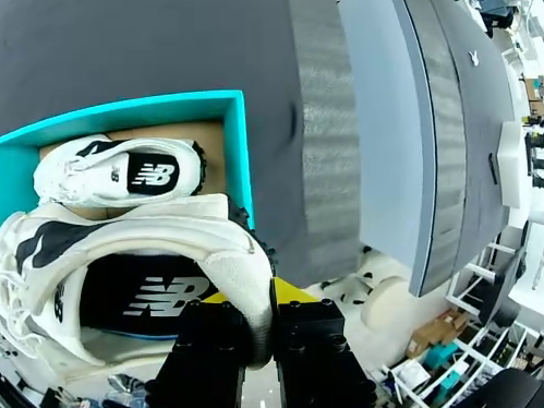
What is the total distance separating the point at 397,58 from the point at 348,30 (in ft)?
1.013

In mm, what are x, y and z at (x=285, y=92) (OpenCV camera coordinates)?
(24, -192, 364)

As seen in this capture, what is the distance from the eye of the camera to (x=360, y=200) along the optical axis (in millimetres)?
454

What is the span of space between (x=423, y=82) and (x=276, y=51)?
1.543 feet

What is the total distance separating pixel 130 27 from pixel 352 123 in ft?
1.522

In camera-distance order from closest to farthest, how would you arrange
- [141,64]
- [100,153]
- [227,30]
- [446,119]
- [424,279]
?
[100,153] < [141,64] < [227,30] < [446,119] < [424,279]

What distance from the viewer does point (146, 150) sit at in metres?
0.255

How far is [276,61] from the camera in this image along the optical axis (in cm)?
34.9

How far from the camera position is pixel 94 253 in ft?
0.269

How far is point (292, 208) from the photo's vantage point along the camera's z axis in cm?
40.5

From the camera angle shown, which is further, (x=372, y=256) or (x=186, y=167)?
(x=372, y=256)

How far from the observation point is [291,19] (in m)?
0.340

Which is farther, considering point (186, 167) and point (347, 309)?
point (347, 309)

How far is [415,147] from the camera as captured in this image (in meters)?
0.591

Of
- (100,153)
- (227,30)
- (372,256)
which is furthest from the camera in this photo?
(372,256)

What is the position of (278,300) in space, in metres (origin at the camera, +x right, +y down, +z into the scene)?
(0.003, 0.043, 0.096)

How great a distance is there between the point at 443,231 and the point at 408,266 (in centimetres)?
17.0

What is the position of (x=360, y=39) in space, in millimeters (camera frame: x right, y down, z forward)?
(353, -627, 678)

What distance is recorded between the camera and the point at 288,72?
35.9cm

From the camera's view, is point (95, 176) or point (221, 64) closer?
point (95, 176)

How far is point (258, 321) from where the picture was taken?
8.8 cm

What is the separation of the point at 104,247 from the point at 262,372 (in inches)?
75.32

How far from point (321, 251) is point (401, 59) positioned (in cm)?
64.3
